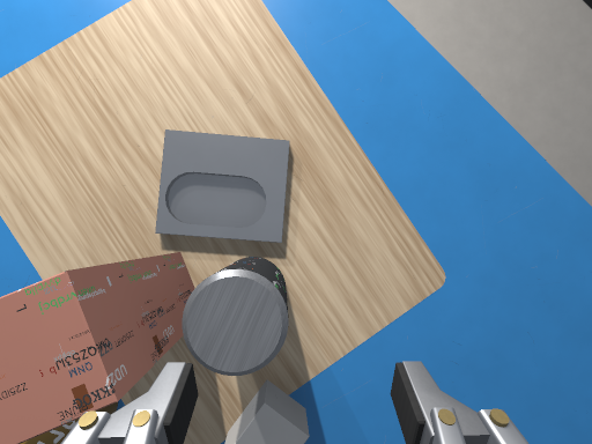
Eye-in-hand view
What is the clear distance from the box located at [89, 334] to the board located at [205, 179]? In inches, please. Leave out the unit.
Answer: 0.7
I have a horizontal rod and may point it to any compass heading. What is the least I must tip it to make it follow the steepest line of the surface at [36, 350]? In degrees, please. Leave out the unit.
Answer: 0
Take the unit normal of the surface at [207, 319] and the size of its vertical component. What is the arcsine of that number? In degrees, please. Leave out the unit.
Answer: 90
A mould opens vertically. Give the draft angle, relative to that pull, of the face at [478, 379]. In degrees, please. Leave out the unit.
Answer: 90
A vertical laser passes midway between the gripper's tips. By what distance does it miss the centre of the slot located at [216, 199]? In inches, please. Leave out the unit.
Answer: 4.4
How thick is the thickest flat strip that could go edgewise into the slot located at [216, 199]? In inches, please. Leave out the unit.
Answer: 2.0
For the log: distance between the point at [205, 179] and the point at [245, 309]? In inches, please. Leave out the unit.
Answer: 6.5
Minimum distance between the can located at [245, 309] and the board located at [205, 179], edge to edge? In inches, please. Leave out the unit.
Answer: 0.6
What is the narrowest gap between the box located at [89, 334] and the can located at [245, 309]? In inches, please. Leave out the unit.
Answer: 0.8
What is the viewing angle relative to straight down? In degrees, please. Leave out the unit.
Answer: 4
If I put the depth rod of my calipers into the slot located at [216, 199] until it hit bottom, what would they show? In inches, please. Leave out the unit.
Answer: 0.3
